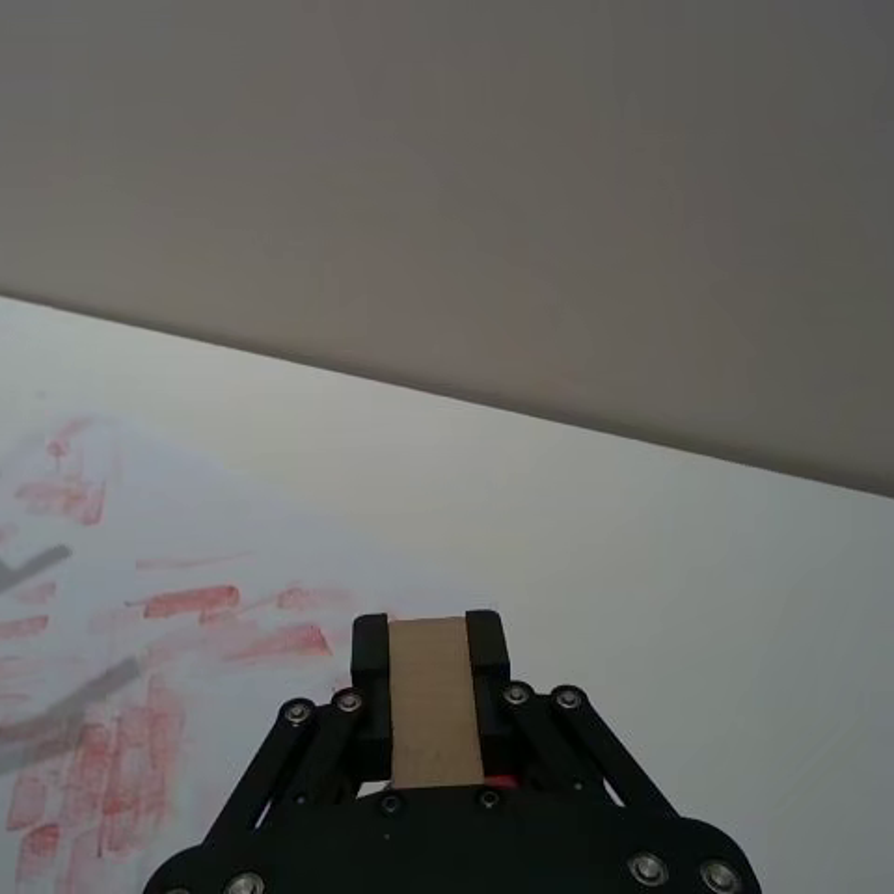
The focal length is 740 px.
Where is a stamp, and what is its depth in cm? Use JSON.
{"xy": [436, 695], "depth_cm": 14.6}
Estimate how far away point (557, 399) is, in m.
0.431
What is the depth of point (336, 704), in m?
0.143
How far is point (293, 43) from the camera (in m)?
0.382
